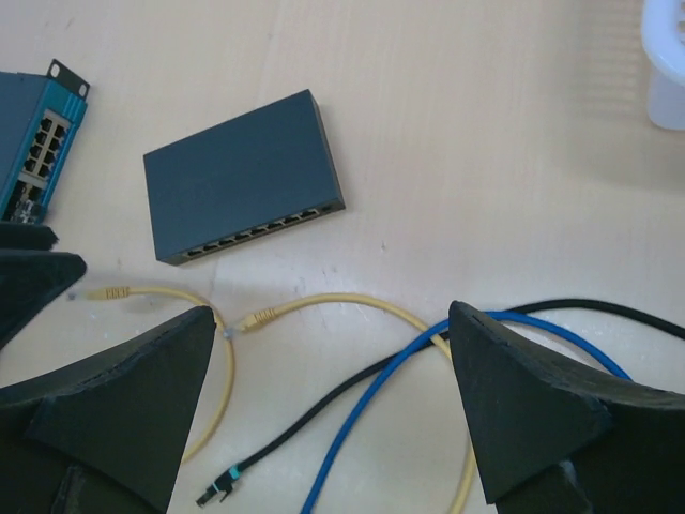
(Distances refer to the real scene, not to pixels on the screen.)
[request] How far is point x=47, y=134 away from point x=420, y=471?
[reply] 0.439 m.
[request] Point x=47, y=134 is how far from the camera?
[reply] 0.398 m.
[request] What distance separates point x=253, y=129 from the camera?
[reply] 0.342 m.
[request] I need to know: is point x=354, y=484 nearer the camera than point x=329, y=101 is? (yes/no)
[reply] Yes.
[request] distance camera point x=316, y=263
[reply] 0.331 m.
[request] What's the z-distance of point x=92, y=483 from the camera?
[reply] 0.078 m.
